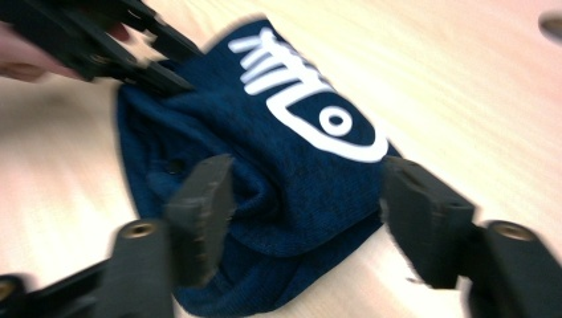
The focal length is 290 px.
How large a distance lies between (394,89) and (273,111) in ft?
0.420

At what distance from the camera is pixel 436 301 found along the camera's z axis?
0.577ft

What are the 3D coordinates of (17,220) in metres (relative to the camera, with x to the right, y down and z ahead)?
(-0.192, 0.045, 0.210)

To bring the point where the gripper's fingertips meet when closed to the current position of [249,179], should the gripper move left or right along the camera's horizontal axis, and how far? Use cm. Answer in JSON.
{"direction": "left", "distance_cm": 2.8}

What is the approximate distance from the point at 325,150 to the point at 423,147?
0.320ft

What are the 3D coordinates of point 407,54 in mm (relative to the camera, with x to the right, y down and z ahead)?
(125, -102, 282)

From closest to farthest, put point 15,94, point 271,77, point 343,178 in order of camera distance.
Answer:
point 343,178 < point 271,77 < point 15,94

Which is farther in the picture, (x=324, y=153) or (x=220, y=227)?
(x=324, y=153)

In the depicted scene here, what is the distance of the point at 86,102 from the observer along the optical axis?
0.859 feet

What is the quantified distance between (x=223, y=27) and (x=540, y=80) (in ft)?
1.016

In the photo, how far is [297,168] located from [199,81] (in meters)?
0.113

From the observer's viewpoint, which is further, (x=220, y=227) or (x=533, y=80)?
(x=533, y=80)

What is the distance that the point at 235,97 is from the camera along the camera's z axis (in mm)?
205

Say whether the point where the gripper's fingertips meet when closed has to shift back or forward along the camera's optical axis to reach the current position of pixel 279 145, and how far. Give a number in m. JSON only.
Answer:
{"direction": "forward", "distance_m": 0.069}

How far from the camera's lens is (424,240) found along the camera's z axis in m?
0.075

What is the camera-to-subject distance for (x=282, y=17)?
313 mm

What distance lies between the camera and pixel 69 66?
17.5 centimetres

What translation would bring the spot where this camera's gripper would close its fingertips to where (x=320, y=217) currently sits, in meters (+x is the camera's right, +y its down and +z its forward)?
(0.014, 0.028, 0.054)

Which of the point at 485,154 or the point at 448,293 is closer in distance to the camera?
the point at 448,293

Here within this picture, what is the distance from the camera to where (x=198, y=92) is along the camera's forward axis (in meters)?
0.218

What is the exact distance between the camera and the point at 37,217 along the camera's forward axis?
210 mm

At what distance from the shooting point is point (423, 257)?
0.248 feet

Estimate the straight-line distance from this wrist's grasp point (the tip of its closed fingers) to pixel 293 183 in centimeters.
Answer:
6.1

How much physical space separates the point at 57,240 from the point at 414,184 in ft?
0.768

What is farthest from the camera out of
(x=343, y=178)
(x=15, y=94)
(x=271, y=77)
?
(x=15, y=94)

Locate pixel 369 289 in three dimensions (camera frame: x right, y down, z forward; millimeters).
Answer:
(56, 82, 180)

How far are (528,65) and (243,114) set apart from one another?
27.8 centimetres
